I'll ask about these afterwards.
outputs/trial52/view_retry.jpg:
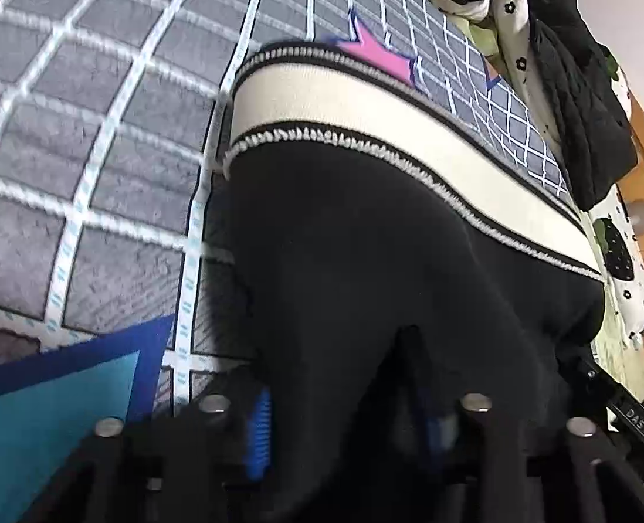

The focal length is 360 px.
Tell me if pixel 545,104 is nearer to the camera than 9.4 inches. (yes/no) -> No.
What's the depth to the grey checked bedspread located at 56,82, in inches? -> 3.7
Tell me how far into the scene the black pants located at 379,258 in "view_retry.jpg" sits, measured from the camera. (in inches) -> 4.5
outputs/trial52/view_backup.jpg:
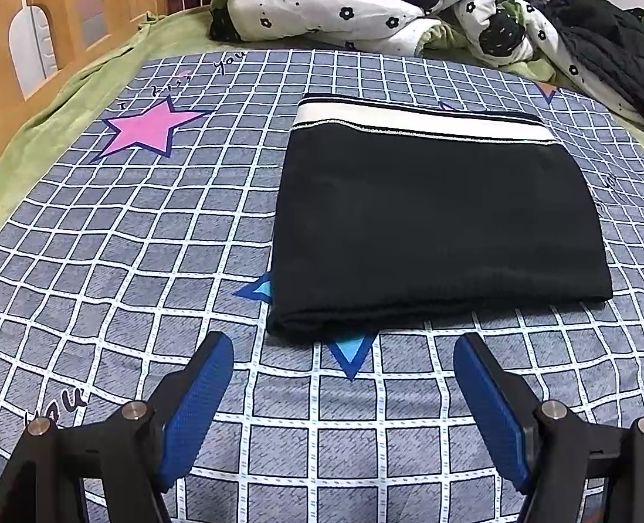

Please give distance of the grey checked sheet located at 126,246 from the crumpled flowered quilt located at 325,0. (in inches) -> 21.7
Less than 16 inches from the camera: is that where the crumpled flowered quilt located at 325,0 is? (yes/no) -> No.
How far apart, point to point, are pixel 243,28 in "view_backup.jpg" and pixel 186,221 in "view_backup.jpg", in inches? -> 21.4
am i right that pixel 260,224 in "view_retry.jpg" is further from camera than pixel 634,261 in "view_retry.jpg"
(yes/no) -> No.
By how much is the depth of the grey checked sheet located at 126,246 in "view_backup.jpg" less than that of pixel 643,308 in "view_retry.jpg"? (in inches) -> 15.5
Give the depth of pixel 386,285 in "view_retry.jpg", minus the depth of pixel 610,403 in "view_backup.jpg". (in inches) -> -3.8
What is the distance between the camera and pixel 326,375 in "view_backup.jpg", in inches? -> 9.2
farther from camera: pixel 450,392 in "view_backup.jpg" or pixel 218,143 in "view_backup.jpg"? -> pixel 218,143 in "view_backup.jpg"
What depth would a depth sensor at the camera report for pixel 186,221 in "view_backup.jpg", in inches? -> 13.1
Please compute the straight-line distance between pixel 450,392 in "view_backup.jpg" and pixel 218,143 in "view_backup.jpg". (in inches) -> 14.7
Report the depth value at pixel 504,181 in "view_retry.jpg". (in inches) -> 6.1
